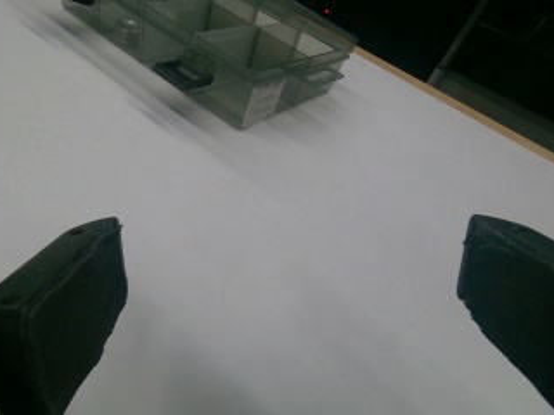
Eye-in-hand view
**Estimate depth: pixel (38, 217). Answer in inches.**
about 6 inches

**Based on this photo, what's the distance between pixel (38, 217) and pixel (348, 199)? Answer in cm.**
about 16 centimeters

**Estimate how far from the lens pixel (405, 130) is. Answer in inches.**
about 13 inches

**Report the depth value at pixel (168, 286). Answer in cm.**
about 15 centimeters

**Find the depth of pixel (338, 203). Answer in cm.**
about 22 centimeters

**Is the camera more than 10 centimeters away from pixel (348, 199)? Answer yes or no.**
yes

